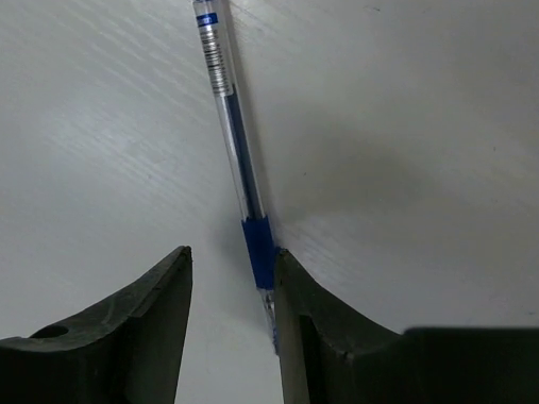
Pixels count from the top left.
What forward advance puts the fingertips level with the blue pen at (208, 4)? Close to 4.8 centimetres.
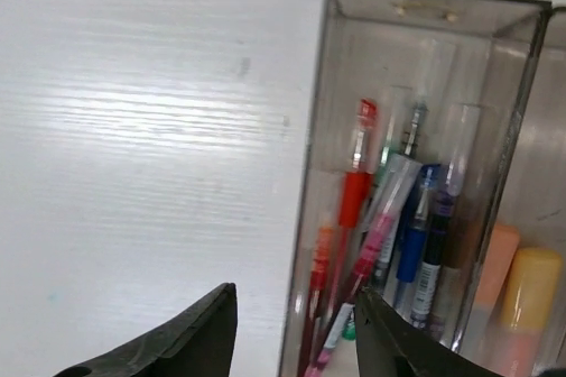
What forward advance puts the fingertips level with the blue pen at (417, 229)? Close to 7.4 centimetres.
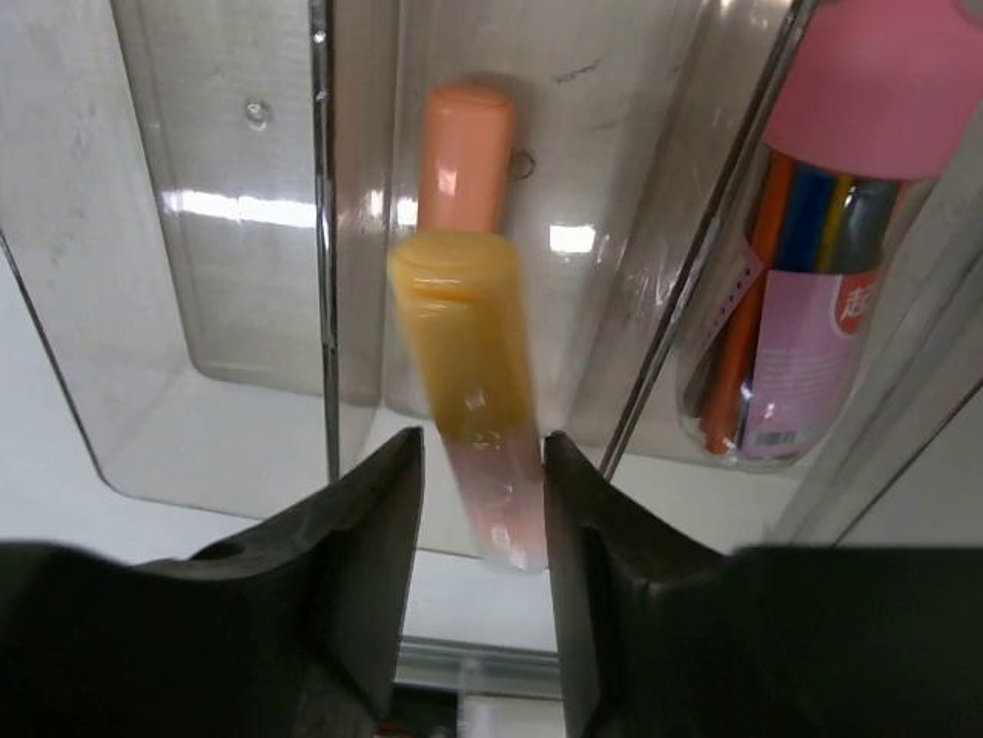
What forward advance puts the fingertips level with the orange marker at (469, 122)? Close to 6.4 centimetres.
